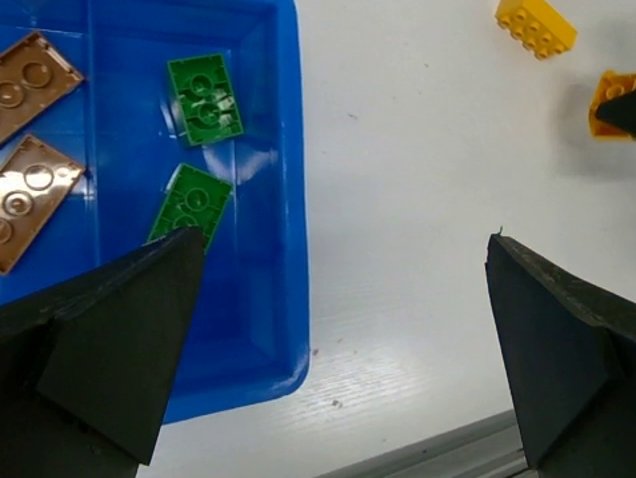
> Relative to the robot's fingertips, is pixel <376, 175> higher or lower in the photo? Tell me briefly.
In the photo, pixel <376, 175> appears higher than the robot's fingertips.
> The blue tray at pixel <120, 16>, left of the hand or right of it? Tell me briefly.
Should be left.
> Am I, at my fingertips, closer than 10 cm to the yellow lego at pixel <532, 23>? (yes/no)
No.
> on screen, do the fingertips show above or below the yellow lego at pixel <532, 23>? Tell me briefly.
The fingertips appear below the yellow lego at pixel <532, 23> in the picture.
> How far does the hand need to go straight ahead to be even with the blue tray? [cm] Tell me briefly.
Something like 14.5 cm.
